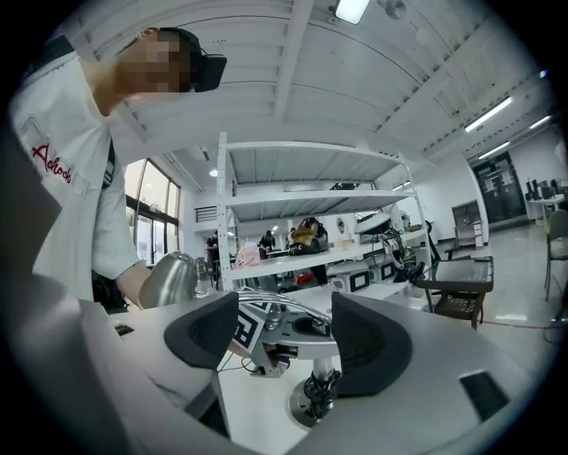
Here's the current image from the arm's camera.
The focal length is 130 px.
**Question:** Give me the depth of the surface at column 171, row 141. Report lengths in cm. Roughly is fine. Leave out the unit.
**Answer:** 140

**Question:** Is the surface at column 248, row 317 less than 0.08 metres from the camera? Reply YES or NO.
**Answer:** NO

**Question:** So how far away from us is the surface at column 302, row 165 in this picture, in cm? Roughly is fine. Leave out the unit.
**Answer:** 120

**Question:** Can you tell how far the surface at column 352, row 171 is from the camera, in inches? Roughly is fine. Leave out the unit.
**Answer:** 54

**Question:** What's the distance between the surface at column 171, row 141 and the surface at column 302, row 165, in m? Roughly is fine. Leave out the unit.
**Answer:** 1.93

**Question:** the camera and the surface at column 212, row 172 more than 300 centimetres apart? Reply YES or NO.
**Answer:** YES

